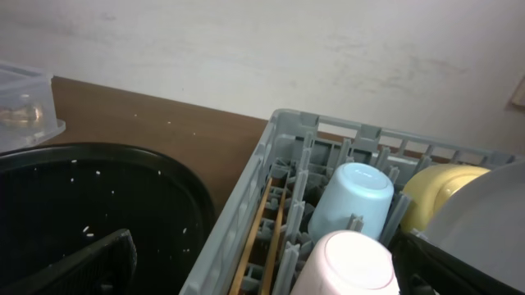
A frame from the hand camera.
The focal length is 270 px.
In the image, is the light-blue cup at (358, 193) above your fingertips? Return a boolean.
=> true
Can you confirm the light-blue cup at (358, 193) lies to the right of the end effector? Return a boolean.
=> true
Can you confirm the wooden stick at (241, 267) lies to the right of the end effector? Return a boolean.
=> false
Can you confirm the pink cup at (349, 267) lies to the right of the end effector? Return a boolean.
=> true
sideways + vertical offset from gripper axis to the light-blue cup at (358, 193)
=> right 3.5 inches, then down 2.7 inches
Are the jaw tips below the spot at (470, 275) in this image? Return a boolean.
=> false
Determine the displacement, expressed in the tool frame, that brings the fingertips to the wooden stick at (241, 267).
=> left 0.7 inches, then down 5.6 inches, then forward 4.5 inches
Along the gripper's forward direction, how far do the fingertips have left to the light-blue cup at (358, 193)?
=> 5.2 inches
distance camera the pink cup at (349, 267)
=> 6.6 inches
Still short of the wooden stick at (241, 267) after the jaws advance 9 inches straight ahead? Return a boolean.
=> false
